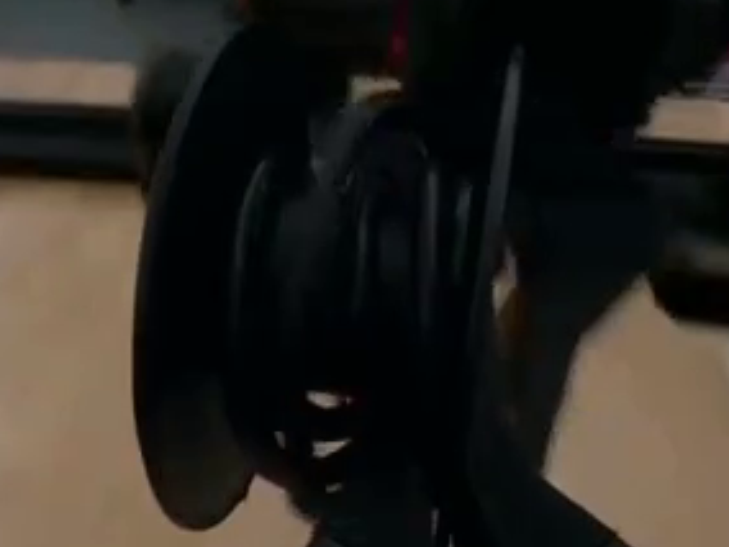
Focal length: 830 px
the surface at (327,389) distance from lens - 4.4 inches
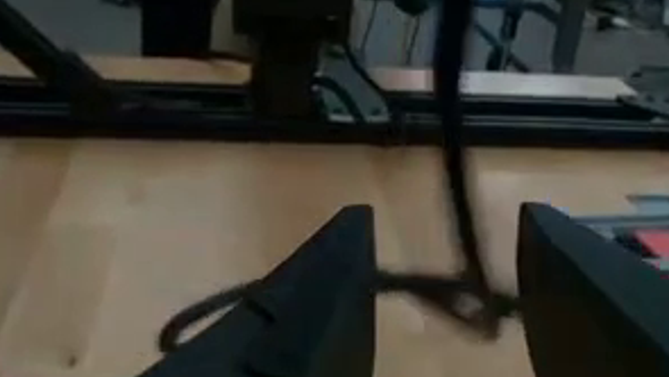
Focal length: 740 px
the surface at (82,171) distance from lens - 20.1 inches
